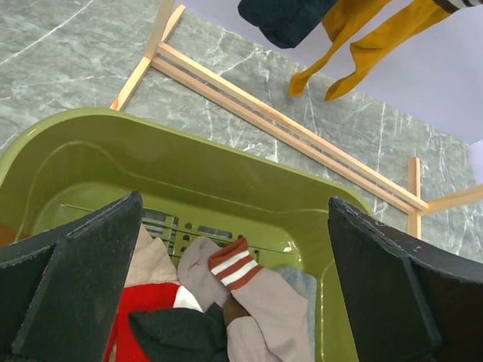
The left-right offset of the green basket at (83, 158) with respect to the end effector is 16.2cm to the left.
The side offset from the fingertips to the sock at (278, 310) works out to 4.4cm to the right.
In the gripper's forward direction, the gap from the tips to the green basket measures 13.0cm.
The remaining forward travel before the fingers are even with the sock at (278, 310) is 3.4cm.
